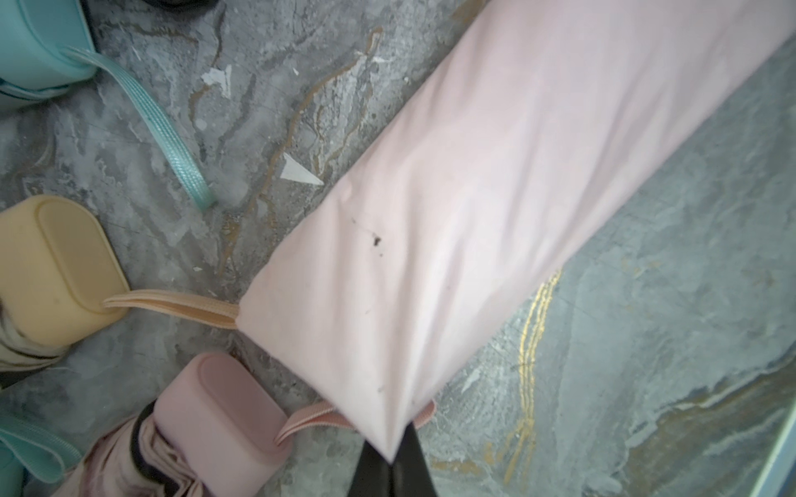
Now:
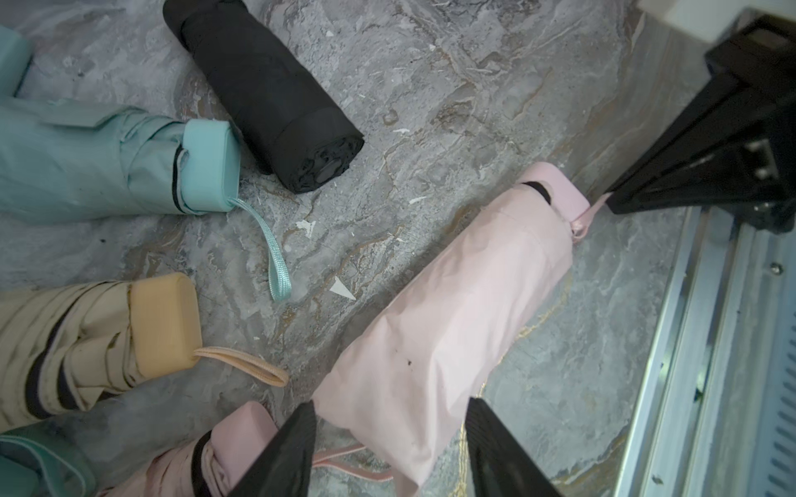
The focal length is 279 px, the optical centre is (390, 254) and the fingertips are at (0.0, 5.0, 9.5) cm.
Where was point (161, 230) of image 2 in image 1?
[25, 141]
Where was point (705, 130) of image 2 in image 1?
out of view
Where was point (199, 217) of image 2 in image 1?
[62, 105]
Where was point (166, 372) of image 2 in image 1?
[79, 334]
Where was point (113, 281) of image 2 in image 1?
out of view
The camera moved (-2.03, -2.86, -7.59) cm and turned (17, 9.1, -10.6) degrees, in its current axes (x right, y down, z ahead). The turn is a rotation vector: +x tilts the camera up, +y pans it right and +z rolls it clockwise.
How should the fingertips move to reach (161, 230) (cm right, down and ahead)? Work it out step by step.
Match in image 1: (25, 141)
Lens distortion: small
With the camera's turn undone = (25, 141) rotated by (-17, -9.1, 10.6) degrees = (-40, 139)
Shift in x = -40 - 161 = -201 px
Pixels from centre = -40 - 390 = -430 px
Depth = (focal length * move right - pixels from centre * move ahead) / shift = (279 * (-2.03) - (-430) * (-7.59)) / (-201) = (-566.37 - 3263.7) / (-201) = -3830.07 / (-201) = 19.1 cm
Right of the camera = (x - centre x) * depth / focal length = (161 - 390) * 19.1 / 279 = -15.7 cm
Down from the camera = (y - centre y) * depth / focal length = (230 - 254) * 19.1 / 279 = -1.6 cm
From the fingertips = (right, down, depth) - fingertips = (-15.7, -1.6, 19.1) - (0.0, 5.0, 9.5) = (-15.7, -6.6, 9.6) cm
Would the fingertips close on that exact spot? no
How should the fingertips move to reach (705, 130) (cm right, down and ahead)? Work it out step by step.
Match in image 1: out of view, so can't triangulate
Depth by eye ≈ 15.8 cm
Right of the camera ≈ 17.9 cm
Down from the camera ≈ -6.6 cm
From the fingertips = (right, down, depth) - fingertips = (17.9, -6.6, 15.8) - (0.0, 5.0, 9.5) = (17.9, -11.6, 6.3) cm
Would the fingertips close on that exact spot? no
